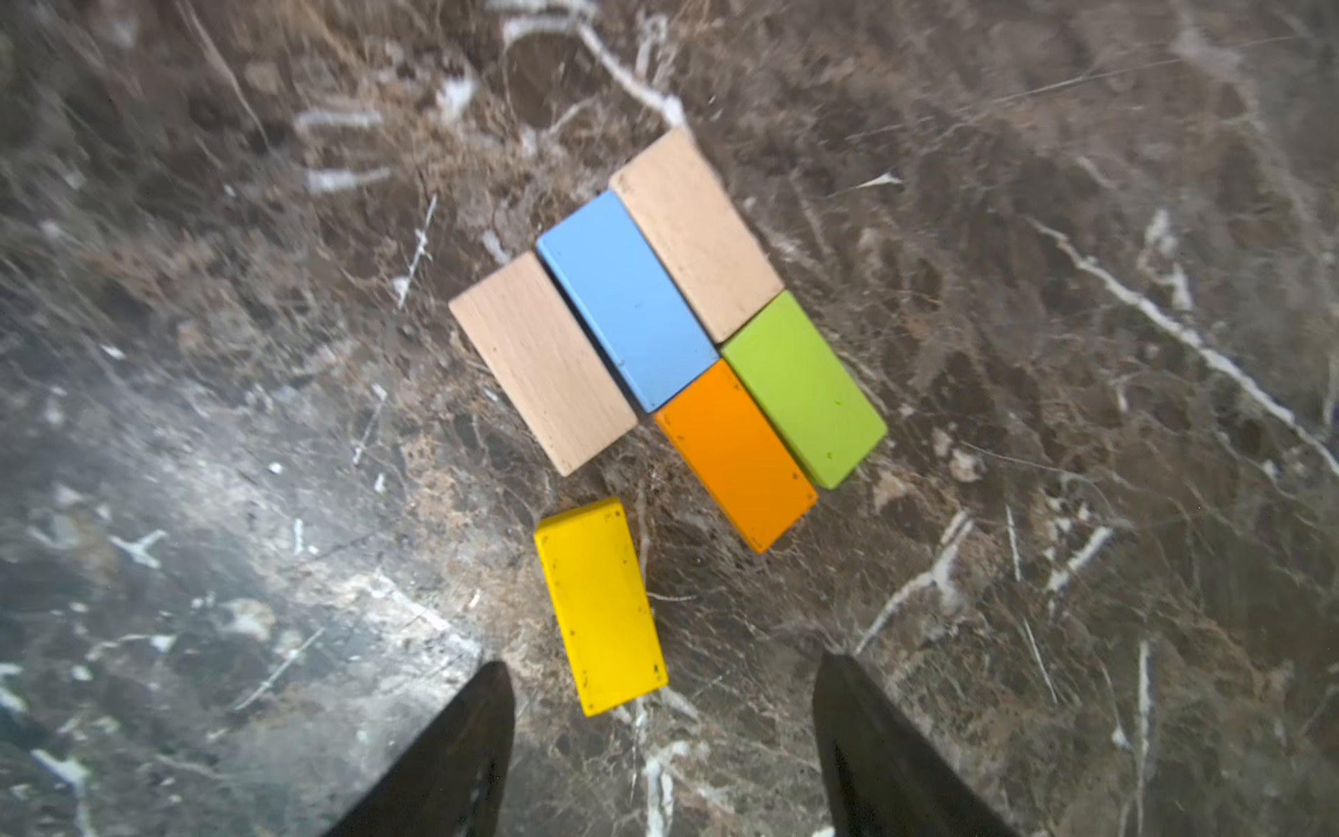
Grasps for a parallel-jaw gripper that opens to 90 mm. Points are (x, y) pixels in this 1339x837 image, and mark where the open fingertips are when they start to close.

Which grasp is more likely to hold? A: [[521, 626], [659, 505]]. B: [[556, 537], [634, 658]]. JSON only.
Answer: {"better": "A", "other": "too_narrow"}

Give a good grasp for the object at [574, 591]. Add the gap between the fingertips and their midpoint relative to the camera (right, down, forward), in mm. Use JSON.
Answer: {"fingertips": [[527, 623], [672, 569]], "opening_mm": 51, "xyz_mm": [-22, 58, 161]}

